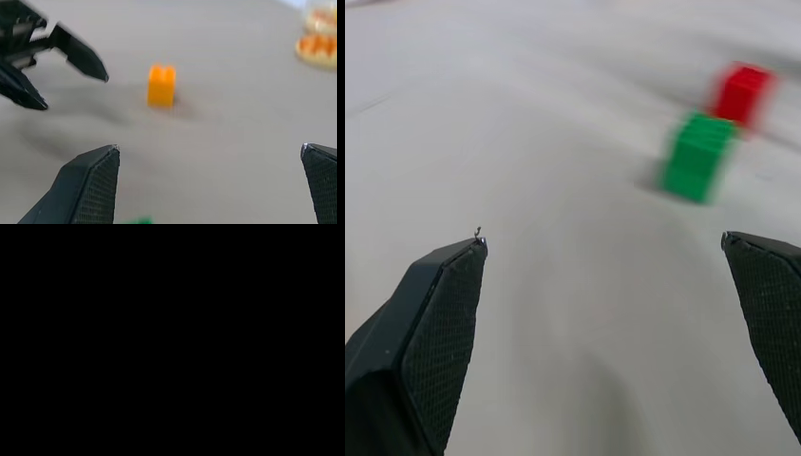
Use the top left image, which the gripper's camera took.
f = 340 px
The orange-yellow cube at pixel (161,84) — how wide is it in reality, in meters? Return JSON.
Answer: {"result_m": 0.032}
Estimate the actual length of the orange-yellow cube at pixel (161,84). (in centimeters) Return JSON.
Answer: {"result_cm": 4.9}
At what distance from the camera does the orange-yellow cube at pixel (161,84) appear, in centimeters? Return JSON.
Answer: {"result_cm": 38.6}
